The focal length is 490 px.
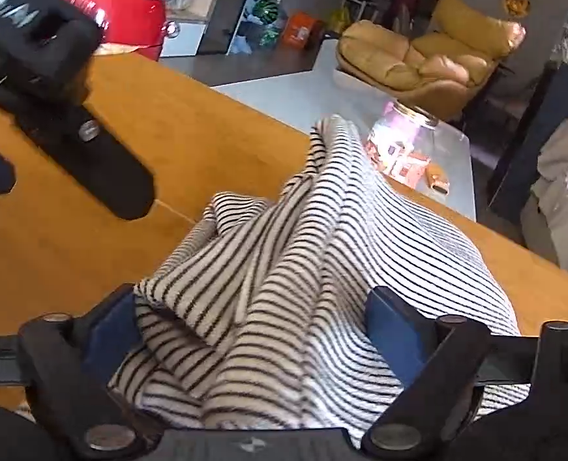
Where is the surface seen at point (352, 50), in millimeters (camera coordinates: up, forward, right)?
(981, 2534, 387)

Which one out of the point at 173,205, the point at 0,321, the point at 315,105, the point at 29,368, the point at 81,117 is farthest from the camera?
the point at 315,105

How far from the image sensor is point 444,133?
5.159 feet

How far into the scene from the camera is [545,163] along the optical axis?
2078mm

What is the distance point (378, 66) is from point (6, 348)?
252.7 centimetres

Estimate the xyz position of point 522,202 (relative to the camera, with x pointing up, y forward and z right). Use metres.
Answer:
(0.122, 2.364, 1.269)

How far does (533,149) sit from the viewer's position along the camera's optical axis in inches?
90.20

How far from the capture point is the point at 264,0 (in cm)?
330.8

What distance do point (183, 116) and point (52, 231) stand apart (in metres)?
0.23

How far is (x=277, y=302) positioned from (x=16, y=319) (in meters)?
0.12

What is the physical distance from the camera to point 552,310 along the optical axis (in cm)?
39.3

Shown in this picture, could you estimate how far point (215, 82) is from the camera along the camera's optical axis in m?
2.59

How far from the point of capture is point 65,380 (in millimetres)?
70

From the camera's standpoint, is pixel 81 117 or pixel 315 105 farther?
pixel 315 105

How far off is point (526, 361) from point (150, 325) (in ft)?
0.32

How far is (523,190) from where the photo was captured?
92.91 inches

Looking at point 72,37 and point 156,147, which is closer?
point 72,37

